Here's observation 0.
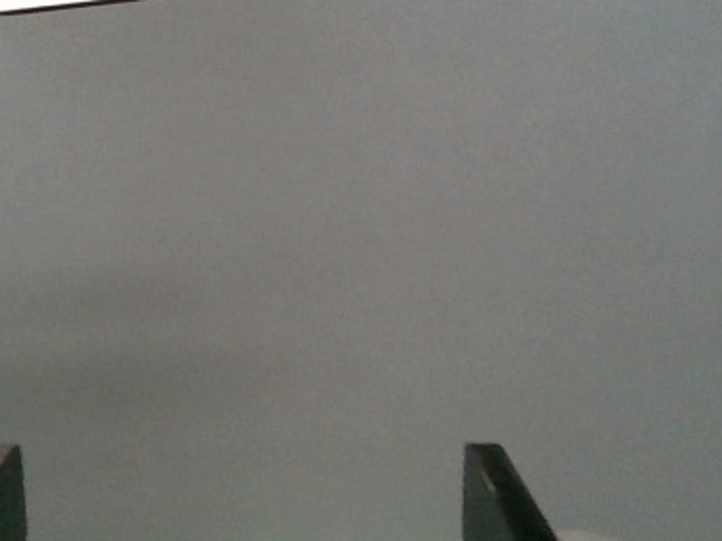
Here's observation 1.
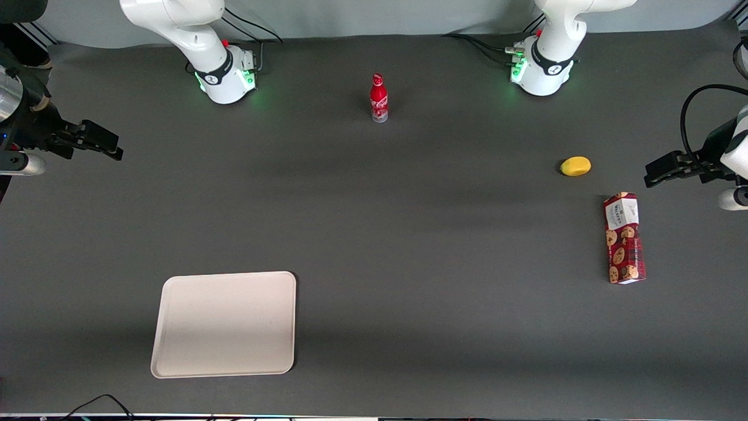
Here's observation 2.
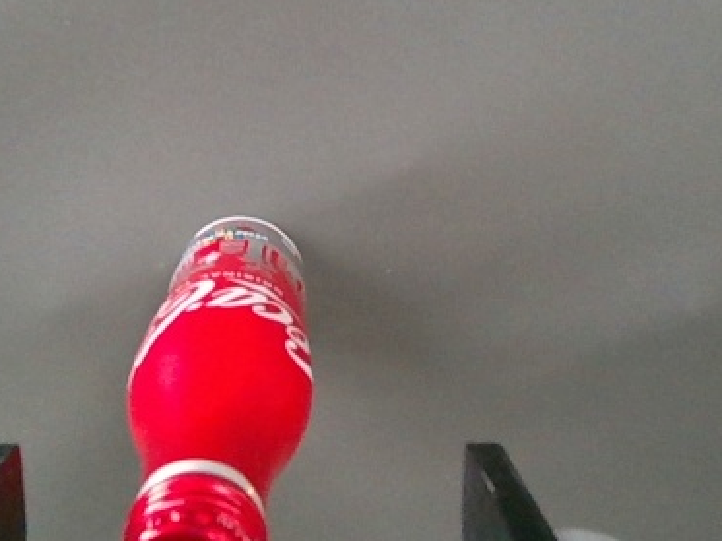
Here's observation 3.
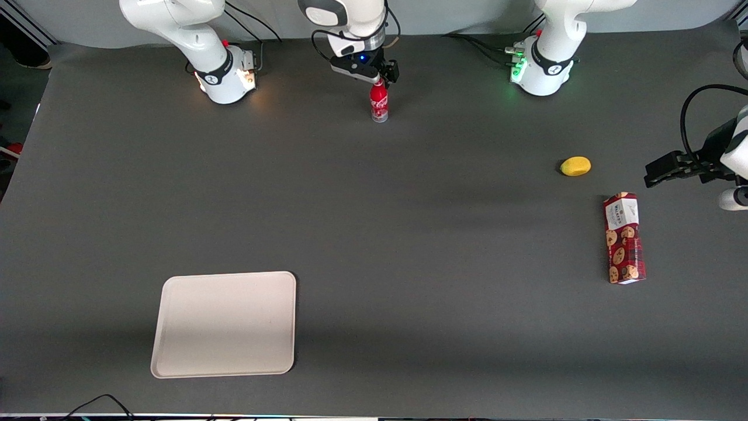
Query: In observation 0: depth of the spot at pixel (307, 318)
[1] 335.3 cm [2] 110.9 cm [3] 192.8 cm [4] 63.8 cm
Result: [4]
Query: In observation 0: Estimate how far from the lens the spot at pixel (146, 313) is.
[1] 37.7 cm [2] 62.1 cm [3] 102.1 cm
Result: [2]
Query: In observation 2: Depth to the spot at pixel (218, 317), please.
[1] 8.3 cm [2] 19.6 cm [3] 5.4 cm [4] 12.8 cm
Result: [2]
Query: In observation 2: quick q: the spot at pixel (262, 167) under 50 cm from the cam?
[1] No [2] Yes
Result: [2]
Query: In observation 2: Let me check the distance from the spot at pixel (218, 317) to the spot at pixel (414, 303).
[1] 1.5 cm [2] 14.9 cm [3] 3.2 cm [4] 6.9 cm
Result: [2]
